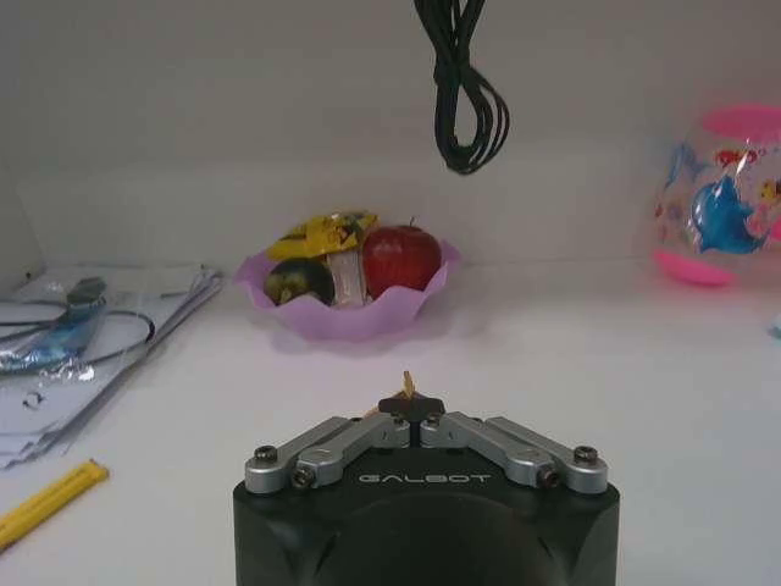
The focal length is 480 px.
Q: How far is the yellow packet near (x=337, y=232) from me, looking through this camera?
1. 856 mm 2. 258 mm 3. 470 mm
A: 3. 470 mm
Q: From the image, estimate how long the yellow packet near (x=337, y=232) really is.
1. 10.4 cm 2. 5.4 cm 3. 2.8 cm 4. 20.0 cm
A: 1. 10.4 cm
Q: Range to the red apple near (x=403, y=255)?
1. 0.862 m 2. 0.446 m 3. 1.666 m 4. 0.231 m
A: 2. 0.446 m
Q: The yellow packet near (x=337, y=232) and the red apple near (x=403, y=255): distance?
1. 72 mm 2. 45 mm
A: 1. 72 mm
